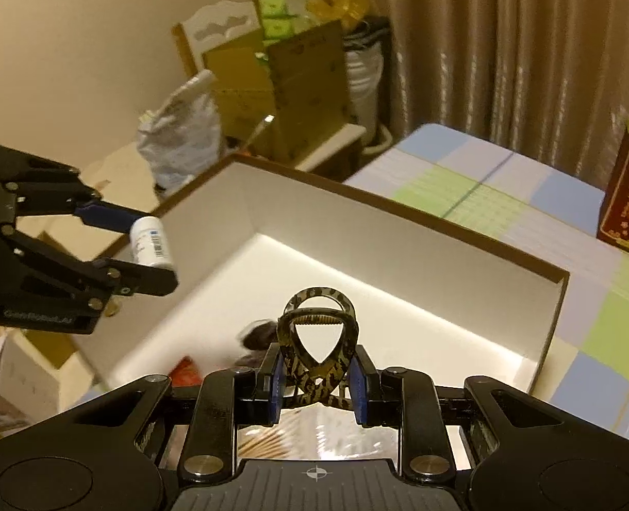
Q1. Checking: how far is the spot at pixel x=608, y=104 from my camera right now? I need it in cm. Roughly is fine. Just the number.
A1. 96

Q2. Looking at this photo, what's the depth of the spot at pixel x=514, y=217? I need it in cm. Roughly is fine. Just the number.
A2. 43

Q3. Estimate, in the real 3D scene, the distance from the spot at pixel x=514, y=217 to the spot at pixel x=608, y=104. I need it in cm. Roughly is fine. Just the number.
A3. 104

Q4. Does the spot at pixel x=207, y=507 lie beyond 8 centimeters of the camera?
A4. No

Q5. What is the distance between the camera and the spot at pixel x=614, y=224? I need it in cm. Roughly is fine. Just the number.
A5. 36

Q6. Let me know the depth of the spot at pixel x=123, y=80. I need it in cm. Roughly is fine. Just the number.
A6. 130

